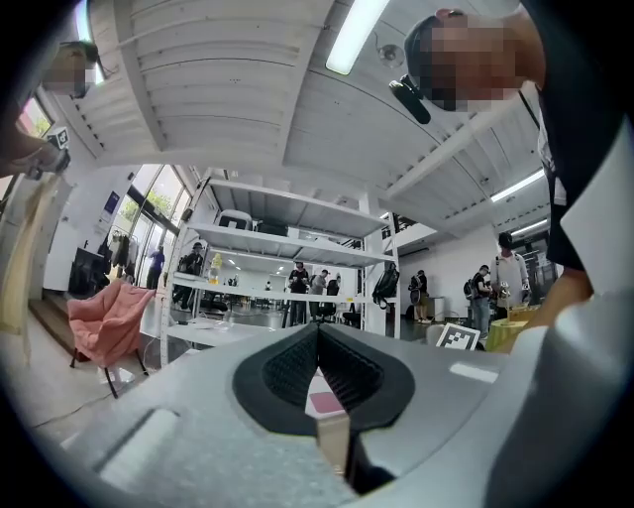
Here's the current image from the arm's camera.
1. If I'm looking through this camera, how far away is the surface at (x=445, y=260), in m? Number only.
4.23
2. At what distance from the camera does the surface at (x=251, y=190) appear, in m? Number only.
1.16
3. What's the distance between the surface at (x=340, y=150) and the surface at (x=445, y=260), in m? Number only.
5.05
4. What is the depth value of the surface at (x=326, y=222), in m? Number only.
1.76
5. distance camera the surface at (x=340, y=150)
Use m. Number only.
1.85
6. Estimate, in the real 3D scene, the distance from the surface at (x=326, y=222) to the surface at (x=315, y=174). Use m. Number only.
0.93
